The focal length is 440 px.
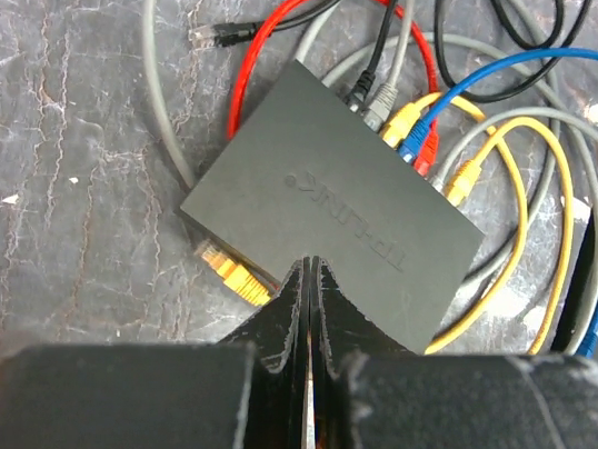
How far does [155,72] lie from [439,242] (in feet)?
0.60

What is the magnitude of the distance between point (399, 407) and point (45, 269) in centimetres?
23.3

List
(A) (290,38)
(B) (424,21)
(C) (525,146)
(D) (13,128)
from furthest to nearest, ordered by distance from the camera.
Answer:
(C) (525,146), (B) (424,21), (A) (290,38), (D) (13,128)

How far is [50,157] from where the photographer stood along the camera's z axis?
0.22 m

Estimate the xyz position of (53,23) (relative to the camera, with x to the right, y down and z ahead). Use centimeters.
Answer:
(-12.4, -10.2, 22.0)

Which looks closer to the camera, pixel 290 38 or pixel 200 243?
pixel 200 243

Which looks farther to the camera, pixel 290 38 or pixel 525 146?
pixel 525 146

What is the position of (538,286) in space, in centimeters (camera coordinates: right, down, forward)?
(18.5, 4.8, 32.9)

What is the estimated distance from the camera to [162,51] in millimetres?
238

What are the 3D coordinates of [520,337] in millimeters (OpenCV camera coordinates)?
(168, 85, 323)

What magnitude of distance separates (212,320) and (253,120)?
0.372 ft

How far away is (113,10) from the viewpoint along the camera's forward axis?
0.752 ft

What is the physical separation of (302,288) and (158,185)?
148 millimetres

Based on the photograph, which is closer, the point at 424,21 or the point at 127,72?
the point at 127,72

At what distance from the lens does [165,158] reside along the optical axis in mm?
239

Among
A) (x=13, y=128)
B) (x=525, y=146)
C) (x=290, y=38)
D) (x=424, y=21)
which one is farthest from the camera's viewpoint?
(x=525, y=146)

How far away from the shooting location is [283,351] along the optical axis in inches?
2.97

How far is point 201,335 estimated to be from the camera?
0.25 meters

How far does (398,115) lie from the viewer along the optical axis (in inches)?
10.20

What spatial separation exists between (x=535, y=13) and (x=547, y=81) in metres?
0.05

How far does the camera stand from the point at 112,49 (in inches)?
9.03

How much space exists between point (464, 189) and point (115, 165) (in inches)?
8.16

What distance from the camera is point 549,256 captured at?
0.33 meters
